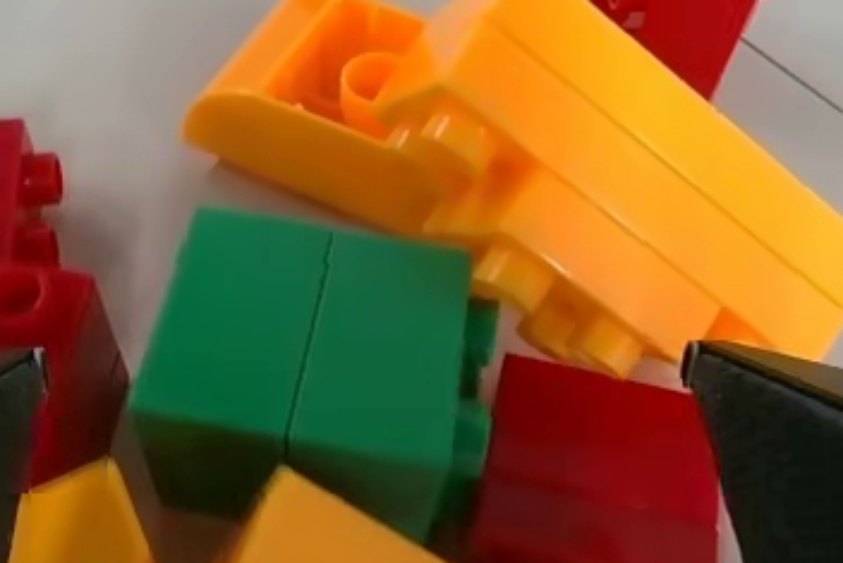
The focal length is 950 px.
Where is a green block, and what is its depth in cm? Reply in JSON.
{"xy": [211, 398], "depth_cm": 11.0}
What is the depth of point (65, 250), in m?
0.156
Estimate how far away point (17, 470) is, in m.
0.089
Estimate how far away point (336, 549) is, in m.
0.095
